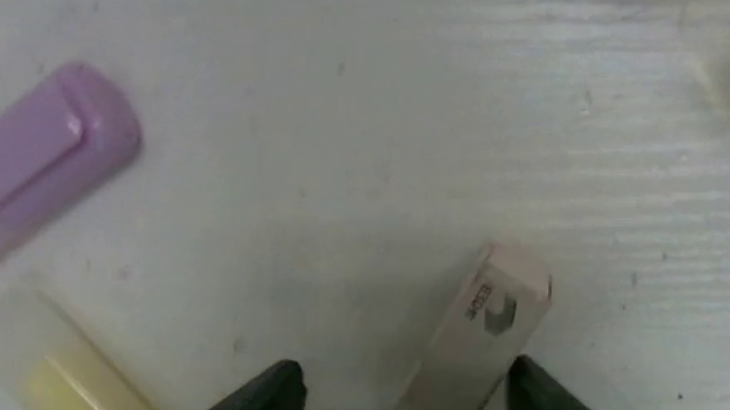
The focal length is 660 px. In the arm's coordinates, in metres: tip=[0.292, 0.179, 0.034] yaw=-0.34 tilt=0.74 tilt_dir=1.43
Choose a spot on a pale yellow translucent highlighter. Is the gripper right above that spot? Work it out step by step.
Pale yellow translucent highlighter: pixel (25, 343)
Going straight down, the gripper lands at: (404, 370)
Error right in the picture ≈ -0.108 m
Error up in the picture ≈ 0.001 m
Picture right, in the arm's axes = (cos(yaw), sin(yaw)) = (cos(-0.34), sin(-0.34)) = (0.943, -0.333)
Picture up, in the arm's axes = (-sin(yaw), cos(yaw)) = (0.333, 0.943)
Move = error right × picture right + error up × picture up = -0.108 × (0.943, -0.333) + 0.001 × (0.333, 0.943) = (-0.102, 0.037) m
New position = tip + move = (0.292, 0.179) + (-0.102, 0.037) = (0.190, 0.216) m
Distance to move = √((-0.102)² + 0.037²) = 0.109 m
Lined up (within 0.02 m)? 0.109 ≥ 0.02, so no
